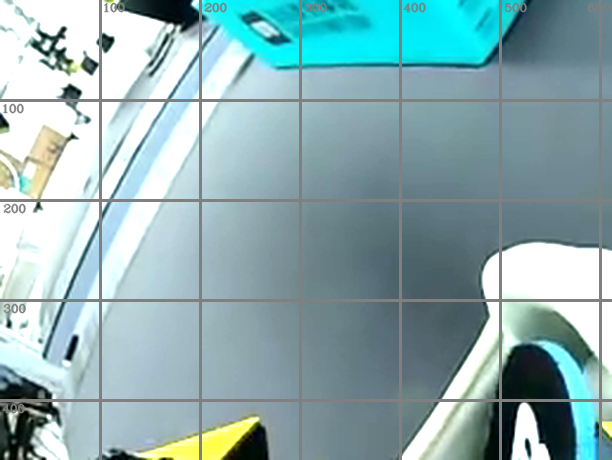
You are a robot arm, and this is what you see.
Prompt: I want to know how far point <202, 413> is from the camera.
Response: 405 mm

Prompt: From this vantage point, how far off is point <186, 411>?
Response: 428 mm

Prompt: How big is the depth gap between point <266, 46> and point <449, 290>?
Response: 288 mm

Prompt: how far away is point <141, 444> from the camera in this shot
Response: 478 mm

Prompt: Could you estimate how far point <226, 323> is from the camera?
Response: 433 mm

